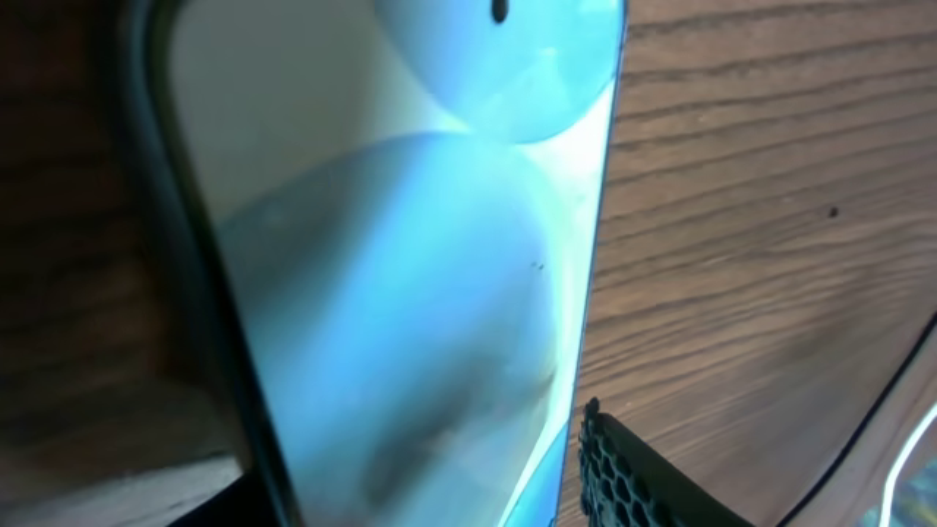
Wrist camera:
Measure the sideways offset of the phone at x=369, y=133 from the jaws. 11 mm to the left
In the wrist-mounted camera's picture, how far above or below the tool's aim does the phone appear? 61 mm up
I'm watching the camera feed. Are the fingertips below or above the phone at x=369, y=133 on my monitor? below
